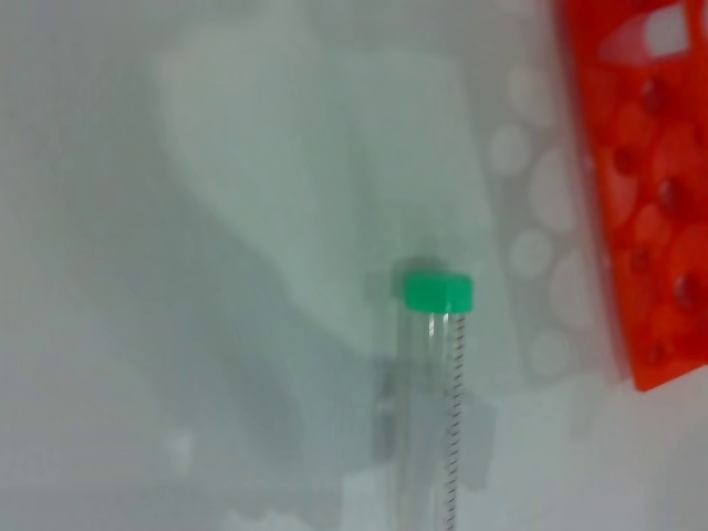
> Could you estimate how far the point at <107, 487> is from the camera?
~19.8 cm.
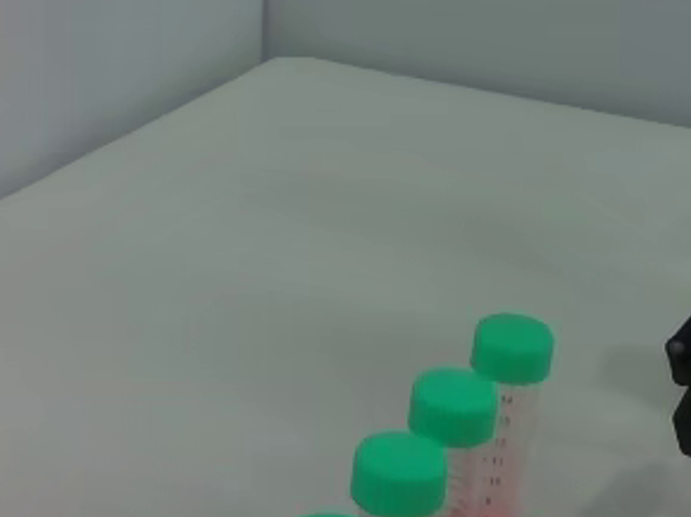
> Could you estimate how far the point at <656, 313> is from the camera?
~67.8 cm.
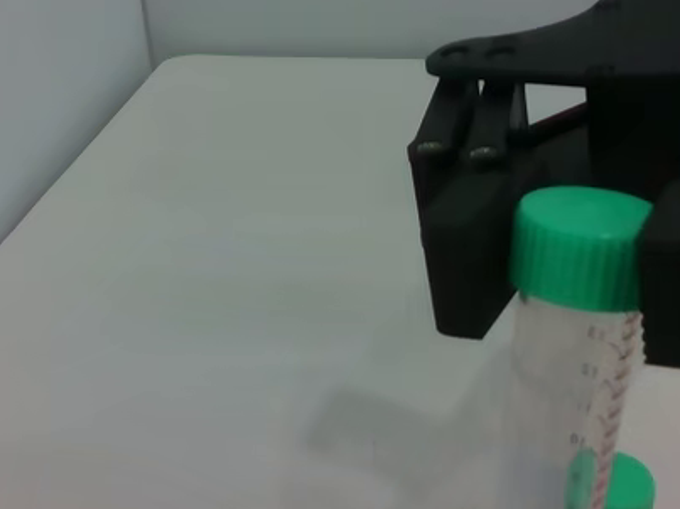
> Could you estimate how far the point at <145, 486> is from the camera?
~43.9 cm.
